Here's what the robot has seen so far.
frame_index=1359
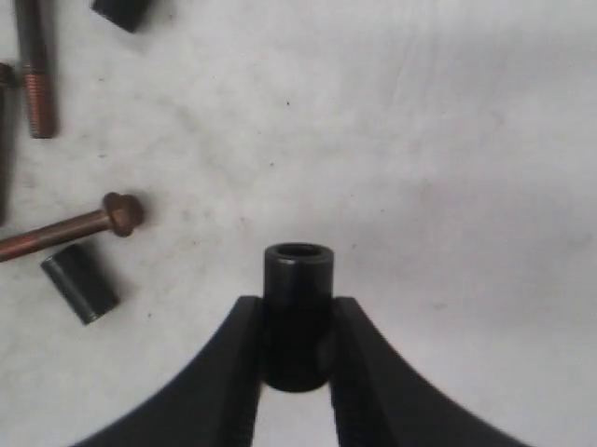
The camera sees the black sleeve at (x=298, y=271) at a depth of 104 mm.
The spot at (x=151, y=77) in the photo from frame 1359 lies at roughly 200 mm from the camera.
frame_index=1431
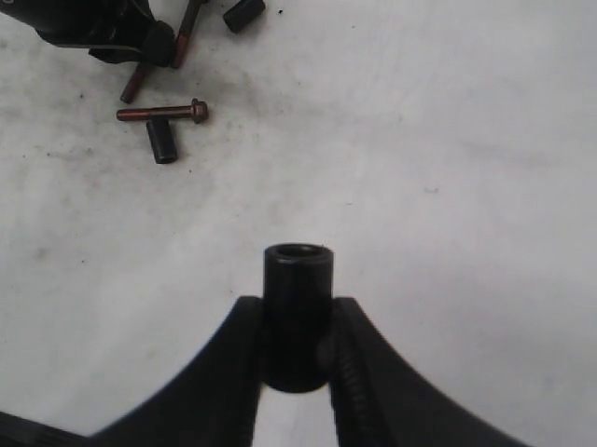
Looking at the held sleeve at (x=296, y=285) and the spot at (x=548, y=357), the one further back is the spot at (x=548, y=357).
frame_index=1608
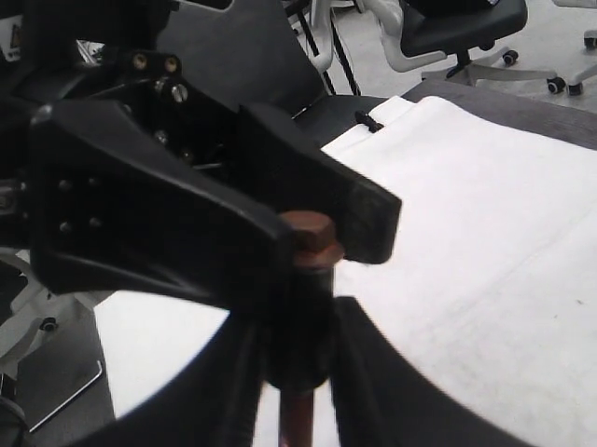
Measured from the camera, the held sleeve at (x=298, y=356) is 106 mm away.
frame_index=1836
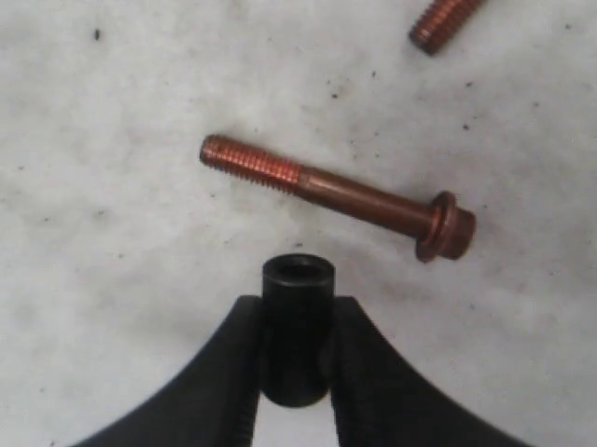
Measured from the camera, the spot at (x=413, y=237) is 124 mm away.
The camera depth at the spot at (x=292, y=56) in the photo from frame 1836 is 117 mm.
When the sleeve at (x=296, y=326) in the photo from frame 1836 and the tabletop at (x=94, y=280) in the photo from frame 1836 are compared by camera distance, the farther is the tabletop.
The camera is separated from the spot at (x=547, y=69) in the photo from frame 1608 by 1868 mm.
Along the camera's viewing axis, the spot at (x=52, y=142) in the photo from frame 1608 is 107 mm out.
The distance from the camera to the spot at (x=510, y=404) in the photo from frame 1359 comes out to 221 mm.
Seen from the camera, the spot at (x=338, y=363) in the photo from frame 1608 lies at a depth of 103 mm.
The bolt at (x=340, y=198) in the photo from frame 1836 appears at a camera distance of 120 mm.
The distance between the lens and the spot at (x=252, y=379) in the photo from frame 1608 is 96 mm.
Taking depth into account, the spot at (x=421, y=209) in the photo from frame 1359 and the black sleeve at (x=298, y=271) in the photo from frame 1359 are 119 mm apart.
